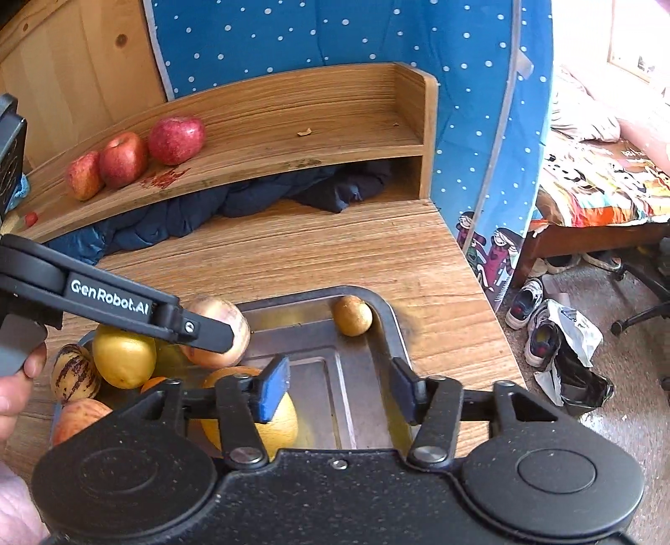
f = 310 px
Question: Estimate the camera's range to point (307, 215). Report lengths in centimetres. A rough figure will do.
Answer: around 33 cm

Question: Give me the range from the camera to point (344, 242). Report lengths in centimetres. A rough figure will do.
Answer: around 30 cm

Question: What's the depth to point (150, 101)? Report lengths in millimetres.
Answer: around 295 mm

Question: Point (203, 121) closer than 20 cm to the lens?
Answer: no

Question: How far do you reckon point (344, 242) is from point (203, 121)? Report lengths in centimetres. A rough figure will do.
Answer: around 24 cm

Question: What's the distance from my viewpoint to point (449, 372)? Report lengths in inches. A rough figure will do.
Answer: around 8 in

